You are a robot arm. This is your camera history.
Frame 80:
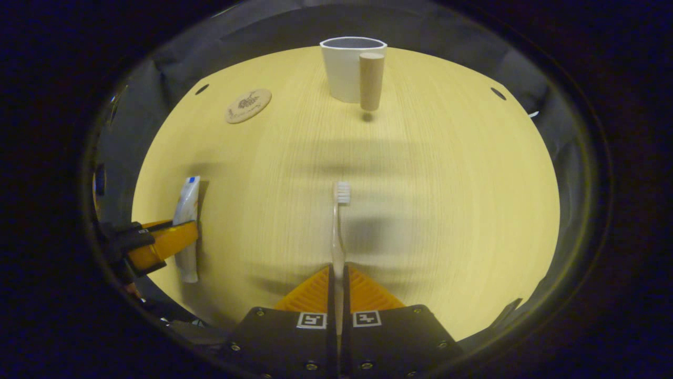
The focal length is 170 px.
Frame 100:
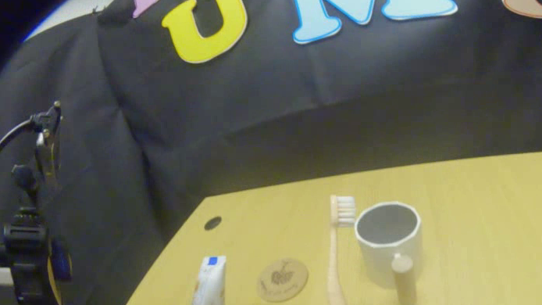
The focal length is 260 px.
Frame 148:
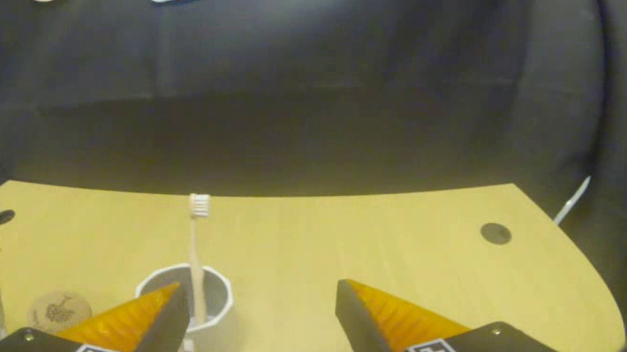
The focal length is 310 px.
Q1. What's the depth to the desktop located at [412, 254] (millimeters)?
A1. 390

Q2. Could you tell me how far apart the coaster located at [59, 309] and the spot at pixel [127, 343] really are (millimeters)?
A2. 306

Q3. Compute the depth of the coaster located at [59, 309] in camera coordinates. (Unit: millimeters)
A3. 236

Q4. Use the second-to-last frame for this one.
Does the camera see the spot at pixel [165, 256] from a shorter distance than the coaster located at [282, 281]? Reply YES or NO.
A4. NO

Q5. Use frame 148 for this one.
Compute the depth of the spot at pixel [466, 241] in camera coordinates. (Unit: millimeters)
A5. 404

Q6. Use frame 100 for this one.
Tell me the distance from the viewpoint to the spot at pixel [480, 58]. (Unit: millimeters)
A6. 351

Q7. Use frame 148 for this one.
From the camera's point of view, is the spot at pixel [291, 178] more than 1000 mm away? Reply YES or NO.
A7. NO

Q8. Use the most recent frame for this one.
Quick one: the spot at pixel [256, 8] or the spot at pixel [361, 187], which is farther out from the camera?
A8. spot at pixel [361, 187]

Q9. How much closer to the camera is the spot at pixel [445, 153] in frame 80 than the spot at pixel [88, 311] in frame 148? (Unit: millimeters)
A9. 74

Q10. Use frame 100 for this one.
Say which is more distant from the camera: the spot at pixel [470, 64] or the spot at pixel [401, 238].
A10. spot at pixel [470, 64]

